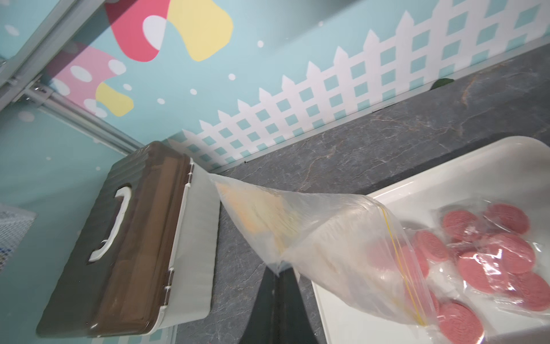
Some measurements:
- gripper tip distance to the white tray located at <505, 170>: 415 mm.
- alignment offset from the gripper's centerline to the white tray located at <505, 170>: Right: 357 mm, down: 52 mm.
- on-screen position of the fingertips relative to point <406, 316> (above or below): Above.
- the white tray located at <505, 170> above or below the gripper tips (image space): Above.
